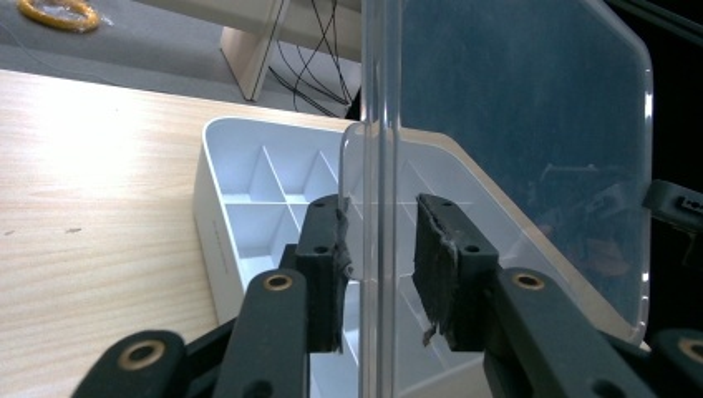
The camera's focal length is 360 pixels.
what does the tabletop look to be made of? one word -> Wood
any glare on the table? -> Yes, there's a bright washed-out patch on the left side of the tabletop.
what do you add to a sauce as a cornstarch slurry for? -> To thicken it
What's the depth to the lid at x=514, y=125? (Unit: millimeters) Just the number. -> 197
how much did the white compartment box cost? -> Can't tell the price from a photo.
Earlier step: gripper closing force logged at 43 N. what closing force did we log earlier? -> 43 N
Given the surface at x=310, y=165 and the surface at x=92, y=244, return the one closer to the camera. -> surface at x=92, y=244
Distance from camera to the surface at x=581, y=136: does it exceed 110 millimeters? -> yes
